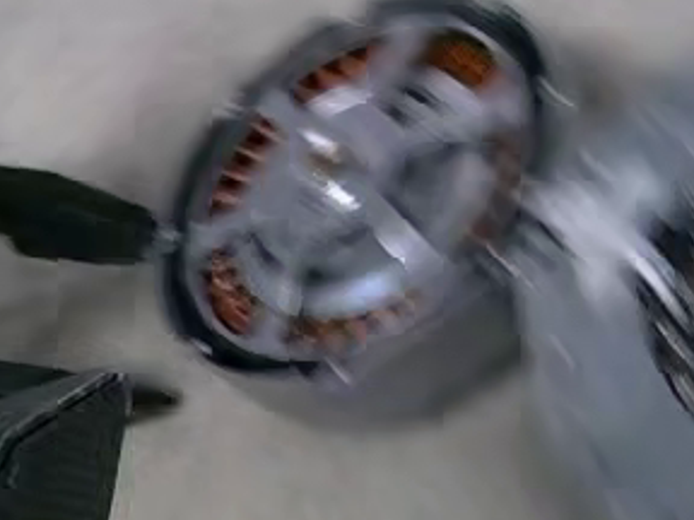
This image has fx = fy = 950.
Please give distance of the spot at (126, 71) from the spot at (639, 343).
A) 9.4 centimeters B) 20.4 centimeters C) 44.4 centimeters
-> B)
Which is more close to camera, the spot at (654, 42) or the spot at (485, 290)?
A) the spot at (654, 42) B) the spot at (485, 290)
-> B)
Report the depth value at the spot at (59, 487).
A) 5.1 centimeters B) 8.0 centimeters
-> B)
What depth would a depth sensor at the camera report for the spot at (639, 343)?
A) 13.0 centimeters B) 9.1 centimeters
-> A)
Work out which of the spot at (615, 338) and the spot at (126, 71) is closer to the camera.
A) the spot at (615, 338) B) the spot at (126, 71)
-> A)
